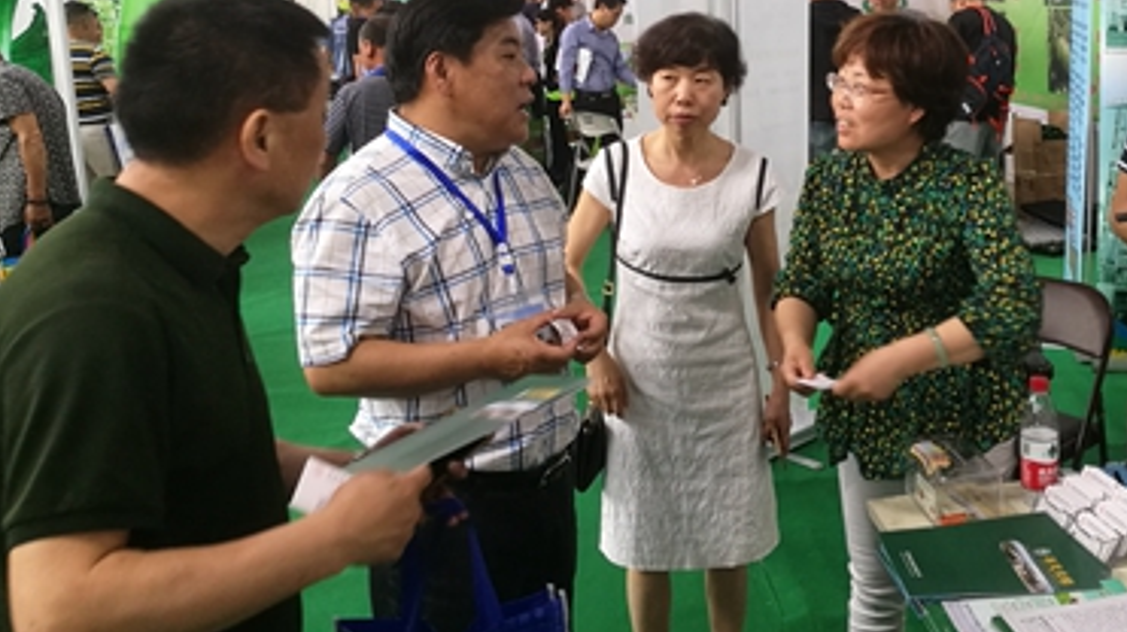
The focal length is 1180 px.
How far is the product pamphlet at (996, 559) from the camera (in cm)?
185.0
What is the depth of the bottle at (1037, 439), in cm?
203.1
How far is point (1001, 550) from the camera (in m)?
1.841
